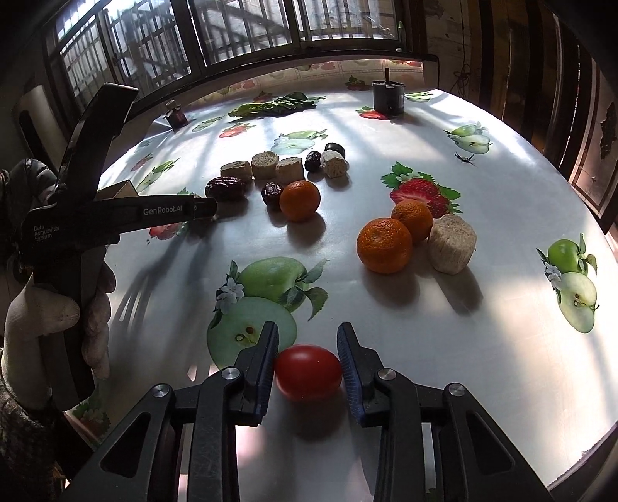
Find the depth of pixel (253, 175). 24.4 cm
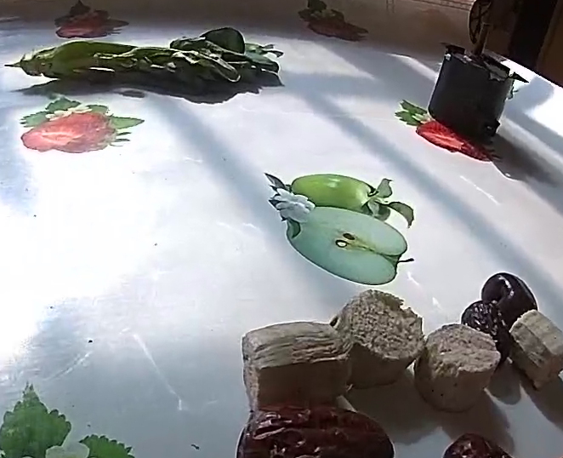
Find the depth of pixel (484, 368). 16.4 cm
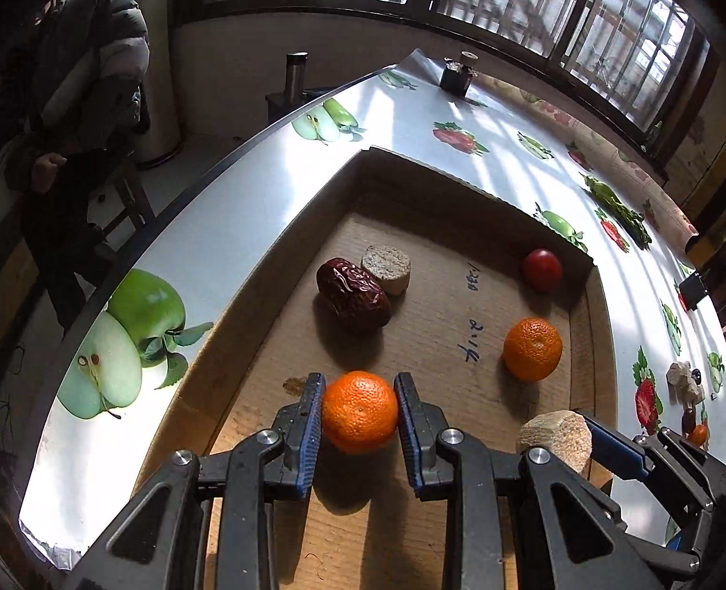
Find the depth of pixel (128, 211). 90.2 cm
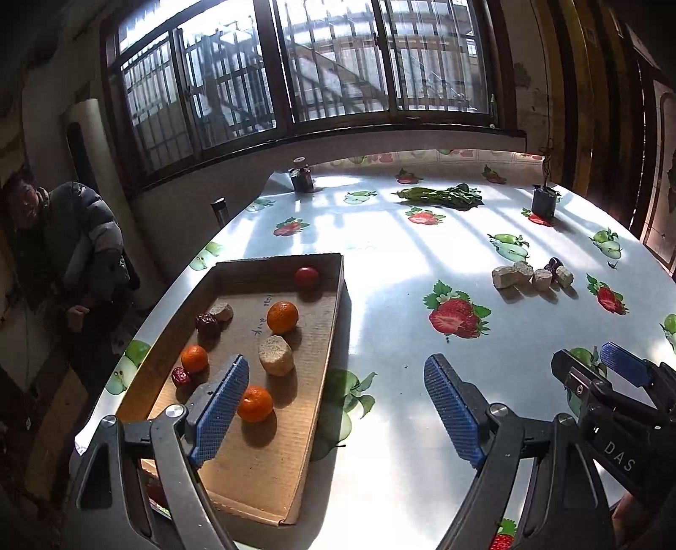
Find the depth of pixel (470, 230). 40.1 cm
